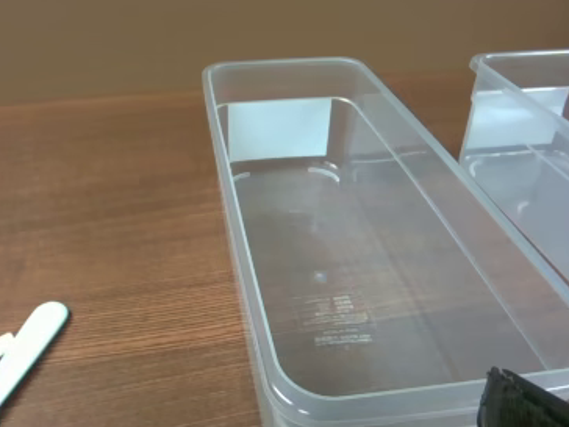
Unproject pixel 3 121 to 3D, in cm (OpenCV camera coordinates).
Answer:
(-30.5, -10.0, 52.3)

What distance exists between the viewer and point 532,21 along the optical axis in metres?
0.667

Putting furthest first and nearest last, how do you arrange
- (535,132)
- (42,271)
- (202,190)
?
(202,190), (535,132), (42,271)

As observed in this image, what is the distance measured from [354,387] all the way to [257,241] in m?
0.135

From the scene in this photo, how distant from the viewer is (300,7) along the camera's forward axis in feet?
1.907

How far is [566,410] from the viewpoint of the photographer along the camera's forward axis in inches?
3.08

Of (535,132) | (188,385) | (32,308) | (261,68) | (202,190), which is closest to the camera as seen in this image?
(188,385)

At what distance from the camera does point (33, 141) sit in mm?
491

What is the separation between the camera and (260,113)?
0.430m

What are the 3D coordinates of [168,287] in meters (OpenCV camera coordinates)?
(-0.079, 0.050, 0.337)

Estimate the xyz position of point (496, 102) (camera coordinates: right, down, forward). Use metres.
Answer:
(0.164, -0.087, 0.410)

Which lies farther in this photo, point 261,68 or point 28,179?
point 28,179

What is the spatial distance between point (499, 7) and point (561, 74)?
0.223m

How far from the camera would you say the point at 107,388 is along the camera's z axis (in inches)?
10.73

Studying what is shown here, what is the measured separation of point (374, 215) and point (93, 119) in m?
0.320

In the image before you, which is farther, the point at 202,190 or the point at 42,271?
the point at 202,190

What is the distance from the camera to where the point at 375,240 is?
1.281 ft

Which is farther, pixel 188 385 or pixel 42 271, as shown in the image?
pixel 42 271

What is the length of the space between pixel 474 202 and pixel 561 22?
53.5 centimetres

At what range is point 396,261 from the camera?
0.372 m

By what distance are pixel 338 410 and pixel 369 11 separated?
1.758 feet

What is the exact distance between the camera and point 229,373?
28.6 centimetres
